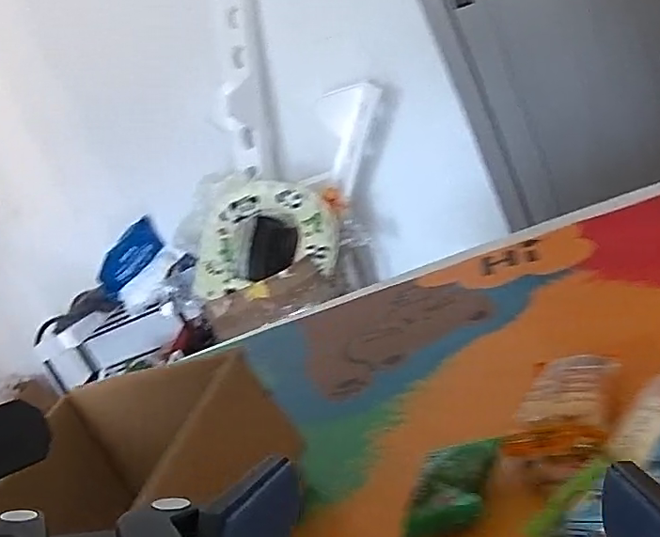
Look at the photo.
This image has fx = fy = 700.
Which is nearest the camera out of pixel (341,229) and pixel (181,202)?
pixel (341,229)
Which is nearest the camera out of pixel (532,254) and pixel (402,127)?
pixel (532,254)
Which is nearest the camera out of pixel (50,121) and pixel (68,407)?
pixel (68,407)
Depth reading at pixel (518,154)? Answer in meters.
1.95 metres
